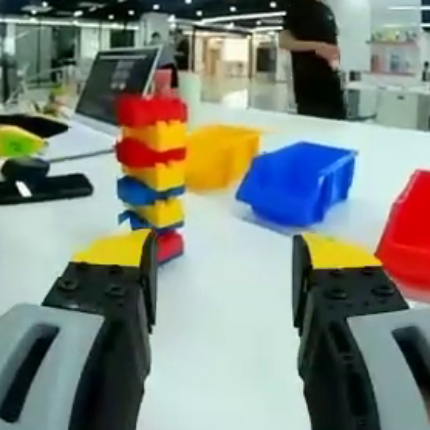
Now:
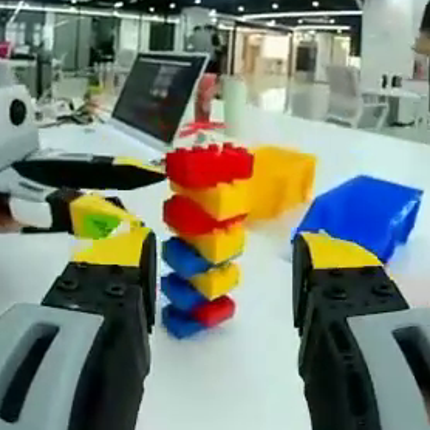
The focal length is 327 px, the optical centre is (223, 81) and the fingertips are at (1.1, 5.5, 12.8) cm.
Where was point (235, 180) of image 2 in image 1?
[172, 120]
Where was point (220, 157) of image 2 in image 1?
[158, 100]
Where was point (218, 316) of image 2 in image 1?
[169, 250]
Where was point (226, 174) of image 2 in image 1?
[164, 114]
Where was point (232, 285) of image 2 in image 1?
[178, 219]
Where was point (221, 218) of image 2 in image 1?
[161, 151]
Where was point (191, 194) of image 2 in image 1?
[136, 134]
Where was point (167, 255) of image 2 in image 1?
[120, 192]
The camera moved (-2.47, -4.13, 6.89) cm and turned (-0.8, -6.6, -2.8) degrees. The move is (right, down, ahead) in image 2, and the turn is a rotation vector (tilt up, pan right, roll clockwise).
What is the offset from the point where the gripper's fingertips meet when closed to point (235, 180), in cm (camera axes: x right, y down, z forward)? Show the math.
Same point in image 1: (172, 120)
Lens distortion: small
With the camera's turn undone = (172, 120) rotated by (0.8, 6.6, 2.8) degrees = (208, 113)
Parallax in y = 113 - 180 = -67 px
Pixels from centre = 113 - 81 = 32 px
Depth = (focal length * move down - pixels from centre * move ahead) / parallax = (327 * (-4.13) - 32 * 6.89) / (-67) = (-1350.51 - 220.48) / (-67) = -1570.99 / (-67) = 23.4 cm
Right of the camera ~ 0.9 cm
Down from the camera ~ 7.3 cm
From the fingertips = (right, down, depth) - fingertips = (0.9, 7.3, 23.4) - (1.1, 5.5, 12.8) = (-0.2, 1.8, 10.6) cm
Between the fingers? no
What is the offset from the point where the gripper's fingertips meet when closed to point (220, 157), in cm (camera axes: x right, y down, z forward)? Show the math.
Same point in image 1: (158, 100)
Lens distortion: small
With the camera's turn undone = (158, 100) rotated by (0.8, 6.6, 2.8) degrees = (196, 93)
Parallax in y = 93 - 157 = -64 px
Pixels from centre = 93 - 81 = 12 px
Depth = (focal length * move down - pixels from centre * move ahead) / parallax = (327 * (-4.13) - 12 * 6.89) / (-64) = (-1350.51 - 82.68) / (-64) = -1433.19 / (-64) = 22.4 cm
Right of the camera ~ -0.3 cm
Down from the camera ~ 5.3 cm
From the fingertips = (right, down, depth) - fingertips = (-0.3, 5.3, 22.4) - (1.1, 5.5, 12.8) = (-1.4, -0.2, 9.6) cm
Between the fingers? no
